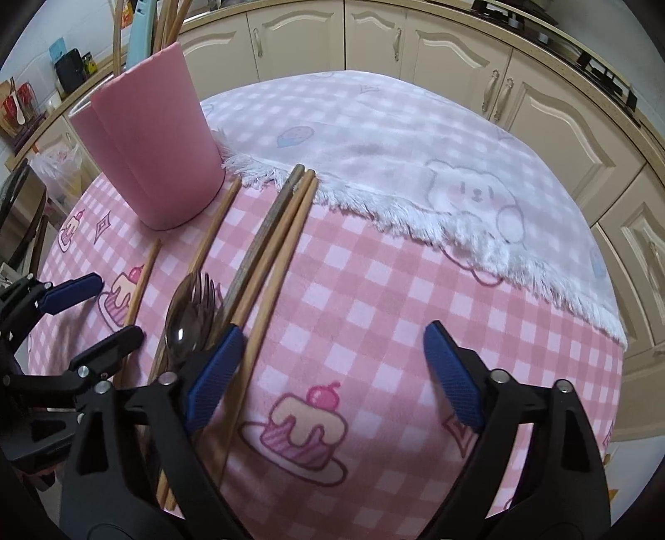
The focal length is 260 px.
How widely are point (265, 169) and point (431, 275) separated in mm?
129

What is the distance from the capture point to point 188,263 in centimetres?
14.1

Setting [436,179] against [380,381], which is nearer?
[380,381]

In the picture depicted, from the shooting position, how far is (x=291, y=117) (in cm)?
20.5

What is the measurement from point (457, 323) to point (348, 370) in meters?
0.060

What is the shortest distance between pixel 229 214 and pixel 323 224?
0.208ft

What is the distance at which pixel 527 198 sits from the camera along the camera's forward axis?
0.509 ft

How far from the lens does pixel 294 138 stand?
0.616 ft

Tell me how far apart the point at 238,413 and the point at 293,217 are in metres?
0.113

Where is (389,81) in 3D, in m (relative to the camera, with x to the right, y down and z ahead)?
(0.061, -0.198, 0.238)

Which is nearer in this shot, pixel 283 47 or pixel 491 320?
pixel 491 320

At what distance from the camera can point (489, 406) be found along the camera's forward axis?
0.059 metres

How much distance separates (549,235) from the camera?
0.139 m

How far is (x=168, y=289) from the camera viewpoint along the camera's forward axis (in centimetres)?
13.3

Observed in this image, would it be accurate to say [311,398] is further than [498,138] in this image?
No

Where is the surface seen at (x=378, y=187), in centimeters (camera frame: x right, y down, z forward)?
(2.8, -4.4, 15.9)

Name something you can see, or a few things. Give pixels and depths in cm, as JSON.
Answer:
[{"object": "fringed white towel", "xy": [374, 136], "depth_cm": 18.5}]

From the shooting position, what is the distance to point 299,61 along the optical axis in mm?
902
